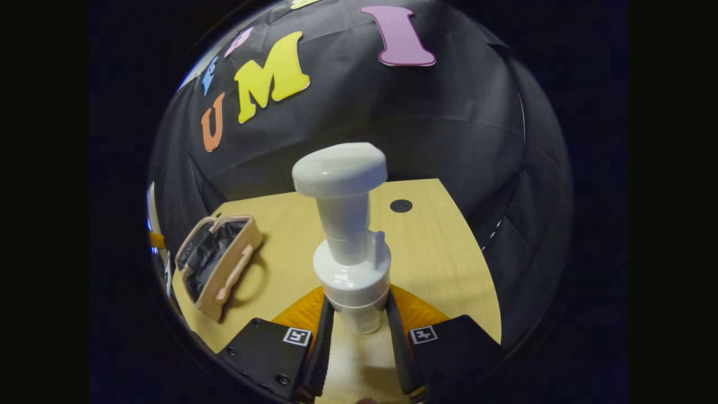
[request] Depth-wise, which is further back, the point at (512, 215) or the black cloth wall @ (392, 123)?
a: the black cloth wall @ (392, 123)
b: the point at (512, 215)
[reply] b
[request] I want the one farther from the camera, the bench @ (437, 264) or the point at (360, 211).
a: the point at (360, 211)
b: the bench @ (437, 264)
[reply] b
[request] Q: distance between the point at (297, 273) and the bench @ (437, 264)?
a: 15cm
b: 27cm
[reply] b
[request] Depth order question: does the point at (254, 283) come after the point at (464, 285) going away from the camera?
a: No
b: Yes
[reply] b
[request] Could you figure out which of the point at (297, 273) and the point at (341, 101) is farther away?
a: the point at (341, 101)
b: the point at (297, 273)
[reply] a
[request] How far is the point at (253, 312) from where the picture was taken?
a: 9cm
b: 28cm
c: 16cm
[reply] b
